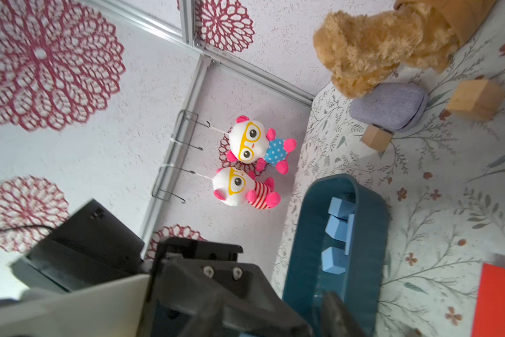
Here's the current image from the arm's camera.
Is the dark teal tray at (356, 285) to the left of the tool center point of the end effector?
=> No
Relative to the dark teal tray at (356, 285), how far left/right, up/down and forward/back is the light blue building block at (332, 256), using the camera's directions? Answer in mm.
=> 6 millimeters left; 4 millimeters up; 86 millimeters forward
